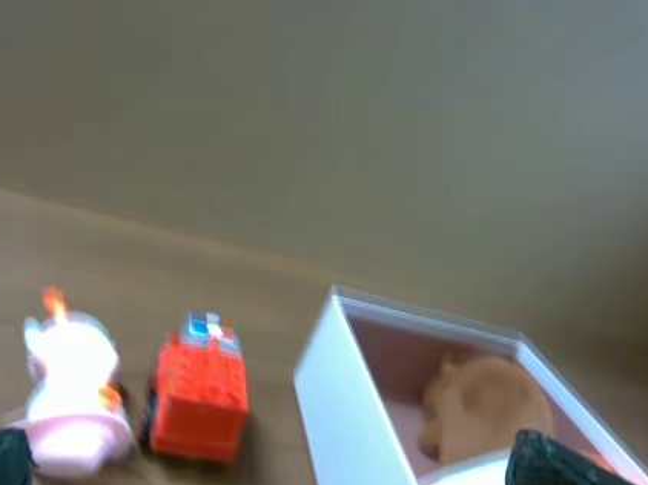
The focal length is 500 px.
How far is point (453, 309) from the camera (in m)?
0.706
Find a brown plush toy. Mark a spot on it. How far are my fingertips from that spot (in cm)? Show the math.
Where the fingertips would meet: pixel (267, 453), depth ≈ 9.5 cm
Brown plush toy: pixel (487, 401), depth ≈ 37.8 cm
Ahead = object depth - fingertip depth = 37.8 - 9.5 = 28.3 cm
Right of the fingertips ≈ 16.5 cm
Down from the fingertips ≈ 6.1 cm
Straight-line distance = √(ahead² + right² + down²) = √(28.3² + 16.5² + 6.1²) = 33.3 cm
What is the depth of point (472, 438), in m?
0.370
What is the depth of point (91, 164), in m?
0.565
